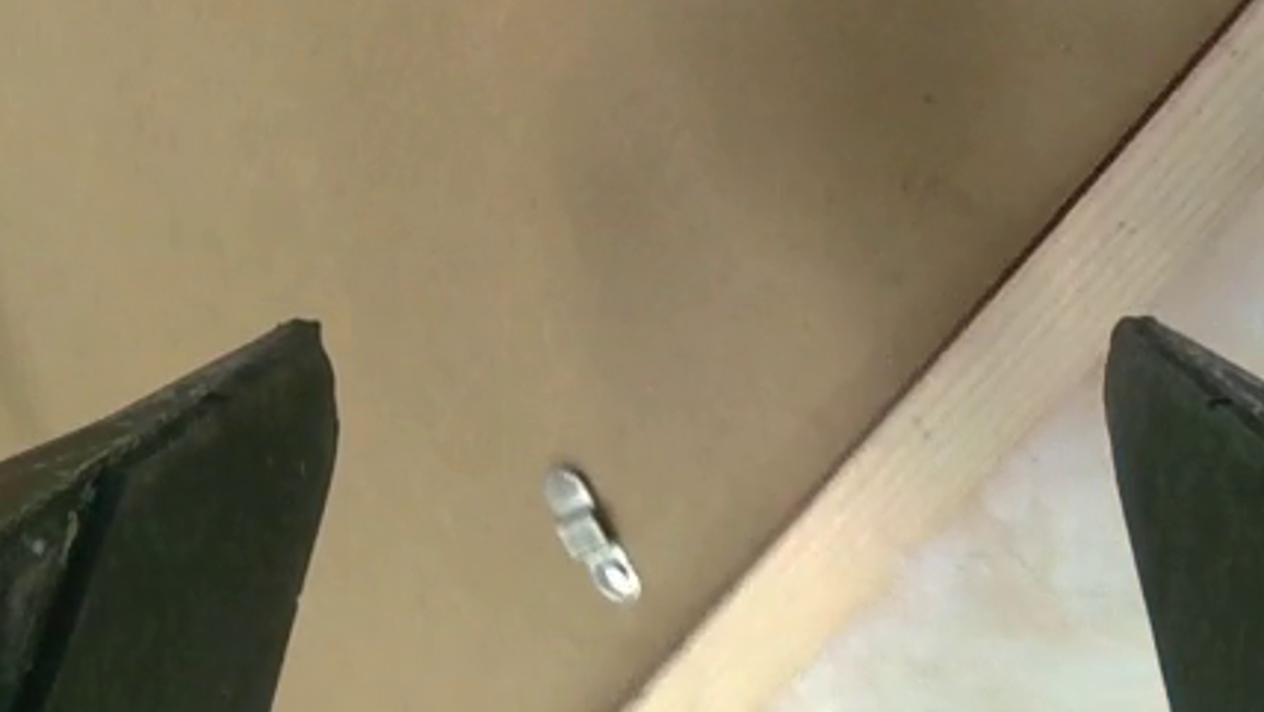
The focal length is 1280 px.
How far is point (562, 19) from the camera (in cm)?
20.8
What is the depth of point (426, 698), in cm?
23.9
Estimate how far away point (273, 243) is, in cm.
23.7
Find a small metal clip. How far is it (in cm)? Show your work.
Location: (592, 545)
Edge pixels: (551, 469), (624, 601)
Size in the image = √((624 − 551)² + (601 − 469)²) = 151 px
True size ≈ 2.6 cm
Distance from the camera = focal length × true size ÷ size in the image = 1280 × 2.6 ÷ 151 = 22.0 cm
